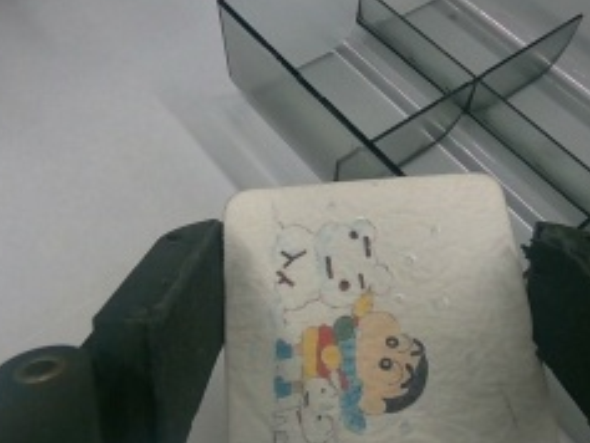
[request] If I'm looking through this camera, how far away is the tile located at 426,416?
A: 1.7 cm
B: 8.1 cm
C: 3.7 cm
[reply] B
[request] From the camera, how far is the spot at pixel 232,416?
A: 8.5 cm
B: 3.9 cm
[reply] A
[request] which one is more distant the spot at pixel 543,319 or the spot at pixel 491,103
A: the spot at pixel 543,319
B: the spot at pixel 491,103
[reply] B
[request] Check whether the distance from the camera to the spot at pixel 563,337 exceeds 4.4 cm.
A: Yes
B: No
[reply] A
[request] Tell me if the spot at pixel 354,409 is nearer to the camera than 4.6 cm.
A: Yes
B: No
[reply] B
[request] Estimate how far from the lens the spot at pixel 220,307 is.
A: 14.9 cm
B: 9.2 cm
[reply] B
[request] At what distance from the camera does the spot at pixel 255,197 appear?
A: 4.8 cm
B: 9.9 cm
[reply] B
